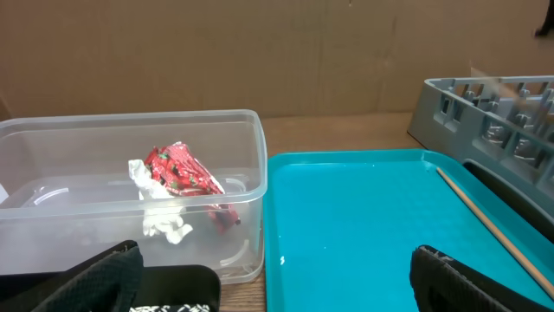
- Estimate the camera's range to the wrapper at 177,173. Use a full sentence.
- The distance from the camera to the wrapper at 177,173 comes out to 31.1 centimeters.
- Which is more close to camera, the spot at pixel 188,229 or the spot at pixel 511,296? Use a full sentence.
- Of the spot at pixel 188,229 and the spot at pixel 511,296, the one in front from the camera's view is the spot at pixel 511,296.
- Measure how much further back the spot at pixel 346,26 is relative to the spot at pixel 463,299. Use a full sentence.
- The depth of the spot at pixel 346,26 exceeds that of the spot at pixel 463,299 by 47.2 centimeters.
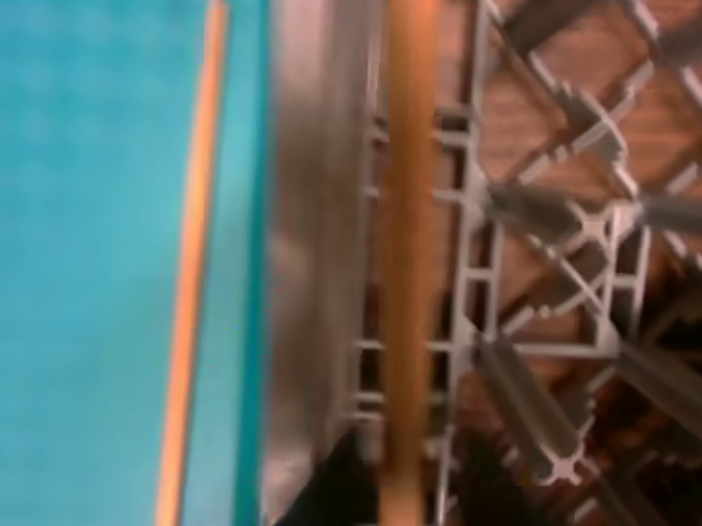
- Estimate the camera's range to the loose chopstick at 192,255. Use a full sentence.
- The distance from the camera to the loose chopstick at 192,255 comes out to 19.5 centimeters.
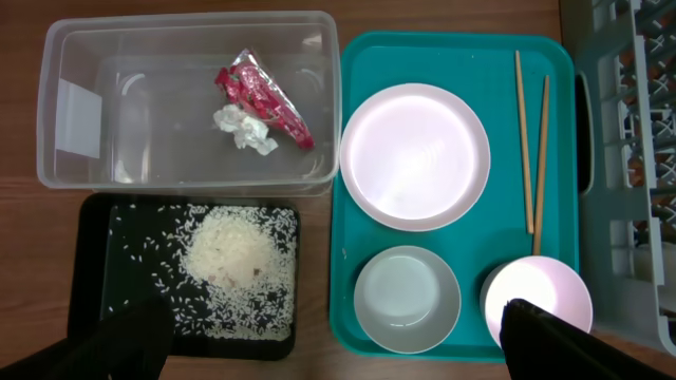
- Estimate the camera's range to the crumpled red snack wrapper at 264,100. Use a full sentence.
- The distance from the camera to the crumpled red snack wrapper at 264,100 comes out to 39.0 centimeters.
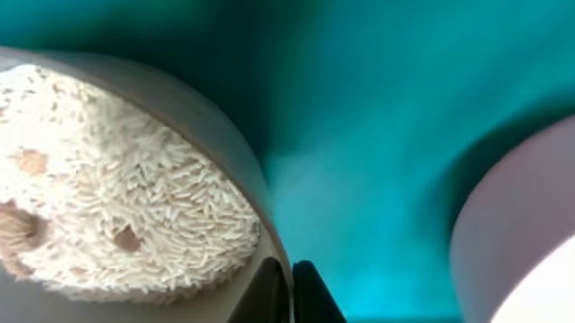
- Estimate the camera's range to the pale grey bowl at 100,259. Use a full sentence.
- The distance from the camera to the pale grey bowl at 100,259 comes out to 12.8 centimeters.
